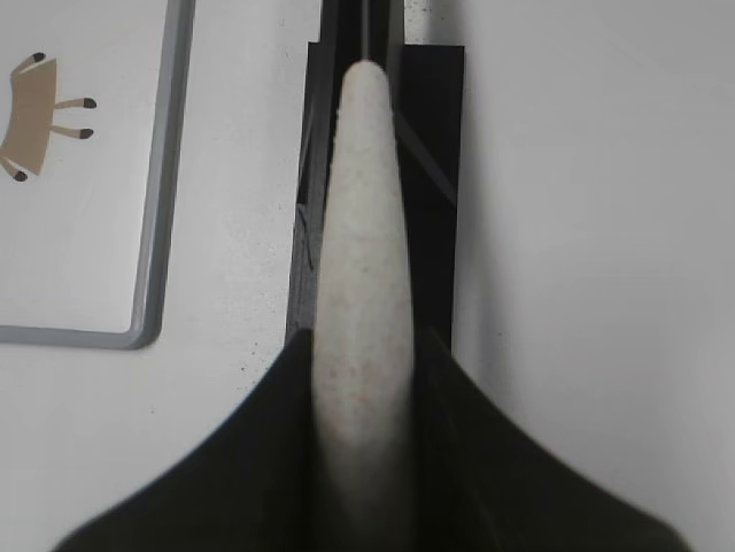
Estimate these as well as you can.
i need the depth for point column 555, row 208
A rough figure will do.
~27 cm

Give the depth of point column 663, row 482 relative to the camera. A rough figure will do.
~25 cm

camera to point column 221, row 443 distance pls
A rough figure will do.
~8 cm

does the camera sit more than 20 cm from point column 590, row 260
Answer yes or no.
Yes

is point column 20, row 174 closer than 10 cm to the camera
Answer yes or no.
No

